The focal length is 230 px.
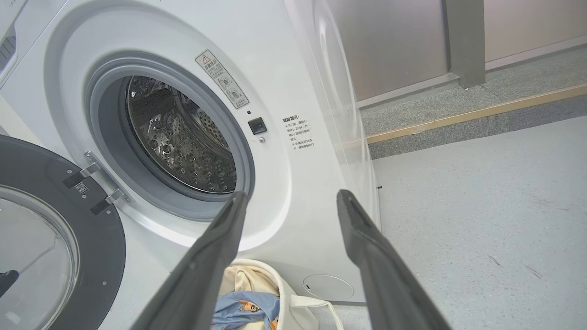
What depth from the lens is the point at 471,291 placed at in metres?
0.477

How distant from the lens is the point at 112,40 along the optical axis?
30.9cm

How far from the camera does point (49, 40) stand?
314 millimetres

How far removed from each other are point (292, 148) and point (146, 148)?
0.404 m

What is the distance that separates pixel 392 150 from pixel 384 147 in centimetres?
3.5

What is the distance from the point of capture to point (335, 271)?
1.496 ft

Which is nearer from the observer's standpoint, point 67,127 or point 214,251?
point 214,251

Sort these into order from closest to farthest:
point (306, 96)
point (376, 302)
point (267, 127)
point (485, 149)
point (376, 302) → point (306, 96) → point (267, 127) → point (485, 149)

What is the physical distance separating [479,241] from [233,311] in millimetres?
616

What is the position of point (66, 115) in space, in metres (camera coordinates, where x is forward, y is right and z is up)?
(0.422, -0.438, 0.098)

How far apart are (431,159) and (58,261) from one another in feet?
3.673

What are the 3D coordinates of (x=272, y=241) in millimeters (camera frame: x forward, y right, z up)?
(453, -39, -154)

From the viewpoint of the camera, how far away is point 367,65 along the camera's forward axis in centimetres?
111.0

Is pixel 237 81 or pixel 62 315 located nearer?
pixel 237 81

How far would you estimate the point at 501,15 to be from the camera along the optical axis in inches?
34.26

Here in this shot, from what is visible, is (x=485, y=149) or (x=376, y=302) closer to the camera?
(x=376, y=302)

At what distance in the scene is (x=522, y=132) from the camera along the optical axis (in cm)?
80.9

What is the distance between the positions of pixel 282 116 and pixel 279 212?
19.8 cm

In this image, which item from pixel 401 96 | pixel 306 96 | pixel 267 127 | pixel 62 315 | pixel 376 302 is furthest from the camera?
pixel 401 96

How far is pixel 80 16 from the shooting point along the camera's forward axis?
29.1 centimetres

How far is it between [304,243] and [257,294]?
5.45 inches

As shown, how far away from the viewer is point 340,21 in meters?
1.004

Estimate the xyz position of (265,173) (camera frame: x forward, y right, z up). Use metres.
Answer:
(0.381, -0.043, -0.014)
